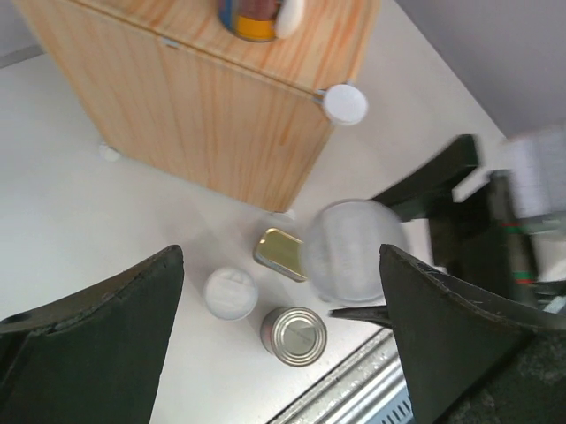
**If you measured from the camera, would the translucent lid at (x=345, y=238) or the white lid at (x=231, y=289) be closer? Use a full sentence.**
For the translucent lid at (x=345, y=238) versus the white lid at (x=231, y=289), closer to the camera is the translucent lid.

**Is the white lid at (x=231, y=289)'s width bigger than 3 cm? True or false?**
true

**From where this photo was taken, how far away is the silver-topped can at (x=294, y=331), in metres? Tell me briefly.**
The depth of the silver-topped can at (x=294, y=331) is 0.436 m.

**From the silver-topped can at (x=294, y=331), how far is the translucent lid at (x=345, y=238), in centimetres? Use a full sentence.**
The translucent lid at (x=345, y=238) lies at a distance from the silver-topped can at (x=294, y=331) of about 26.6 cm.

